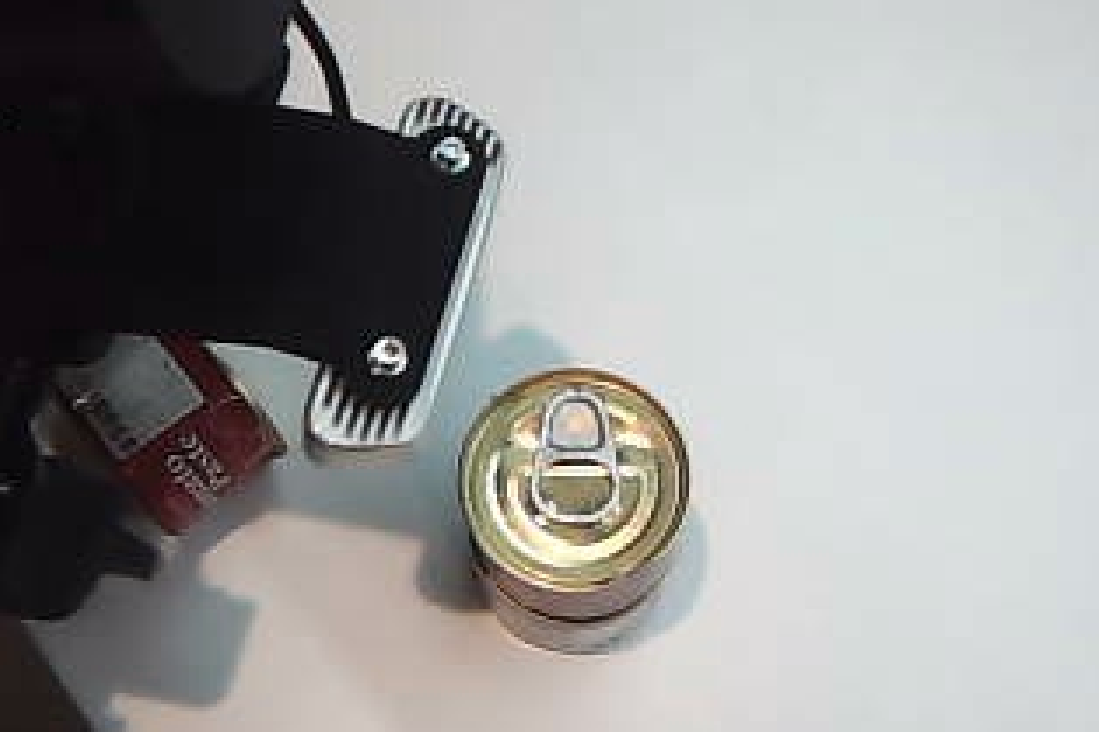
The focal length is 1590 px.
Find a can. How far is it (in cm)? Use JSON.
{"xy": [572, 460], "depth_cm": 36.8}
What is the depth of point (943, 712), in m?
0.423
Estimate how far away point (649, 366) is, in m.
0.453
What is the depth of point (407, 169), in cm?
29.6
